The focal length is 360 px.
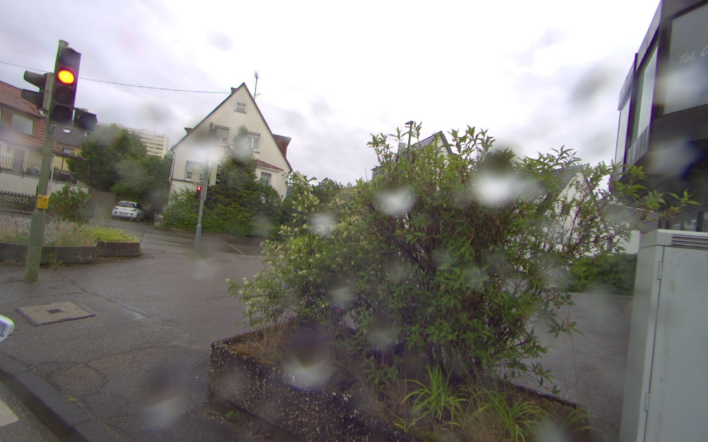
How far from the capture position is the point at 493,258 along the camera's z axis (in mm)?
2108

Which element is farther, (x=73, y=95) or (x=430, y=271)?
(x=73, y=95)

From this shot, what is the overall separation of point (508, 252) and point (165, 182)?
33.6 meters

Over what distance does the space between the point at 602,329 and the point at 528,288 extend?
532 centimetres

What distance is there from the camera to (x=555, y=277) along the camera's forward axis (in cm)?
237

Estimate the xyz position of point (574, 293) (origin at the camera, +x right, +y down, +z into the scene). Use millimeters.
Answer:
(1342, 371, 2229)

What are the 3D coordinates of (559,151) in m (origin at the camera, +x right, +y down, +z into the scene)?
(1.47, -0.55, 2.62)

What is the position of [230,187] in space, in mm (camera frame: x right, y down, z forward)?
(-8388, -2799, 24404)

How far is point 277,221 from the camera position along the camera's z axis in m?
25.5

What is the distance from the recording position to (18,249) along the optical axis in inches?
249

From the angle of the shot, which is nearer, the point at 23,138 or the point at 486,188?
the point at 486,188

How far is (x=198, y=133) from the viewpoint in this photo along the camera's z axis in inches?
1042

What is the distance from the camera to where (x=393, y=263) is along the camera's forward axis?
2626 millimetres

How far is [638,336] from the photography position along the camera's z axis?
6.08 metres

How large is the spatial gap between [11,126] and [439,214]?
36463 mm

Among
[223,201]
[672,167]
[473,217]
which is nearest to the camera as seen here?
[473,217]

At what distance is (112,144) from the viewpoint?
119 ft

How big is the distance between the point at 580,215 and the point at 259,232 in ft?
78.6

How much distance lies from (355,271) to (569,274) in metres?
1.46

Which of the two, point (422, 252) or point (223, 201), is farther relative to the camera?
point (223, 201)

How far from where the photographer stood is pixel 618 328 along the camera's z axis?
6631 millimetres

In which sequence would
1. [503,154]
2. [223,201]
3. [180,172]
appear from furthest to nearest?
[180,172] > [223,201] > [503,154]

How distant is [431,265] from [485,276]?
488 mm
